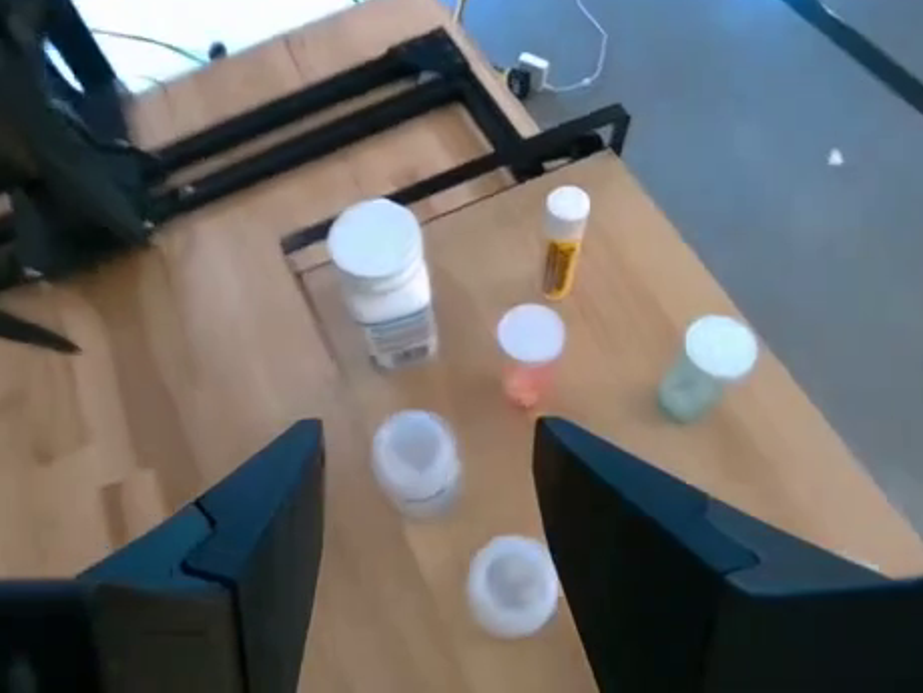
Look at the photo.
the small white-capped bottle at <376, 234> width estimate ... 3.7 centimeters
camera-to-yellow-labelled bottle at <568, 203> distance ... 27.9 centimeters
the small white-capped bottle at <376, 234> camera range ... 27.0 centimeters
